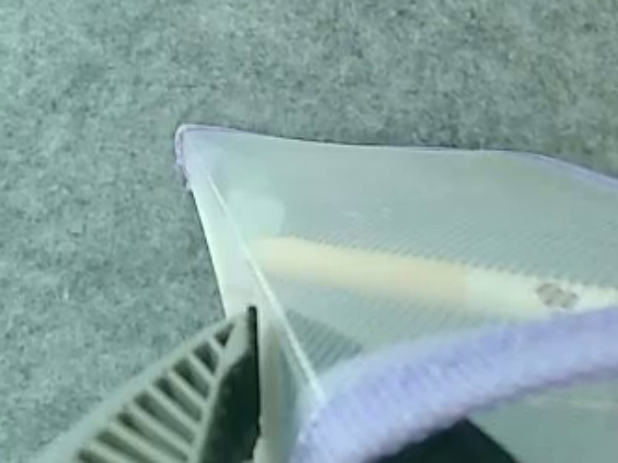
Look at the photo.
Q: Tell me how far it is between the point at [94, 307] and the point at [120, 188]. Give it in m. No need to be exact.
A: ~0.04 metres
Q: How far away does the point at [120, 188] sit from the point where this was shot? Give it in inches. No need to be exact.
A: ~11 inches
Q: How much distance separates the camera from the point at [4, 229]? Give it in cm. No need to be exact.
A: ~27 centimetres
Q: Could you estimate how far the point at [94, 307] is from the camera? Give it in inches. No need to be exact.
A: ~11 inches
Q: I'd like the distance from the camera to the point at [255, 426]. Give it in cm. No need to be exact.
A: ~13 centimetres
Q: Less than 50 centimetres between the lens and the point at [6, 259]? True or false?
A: true
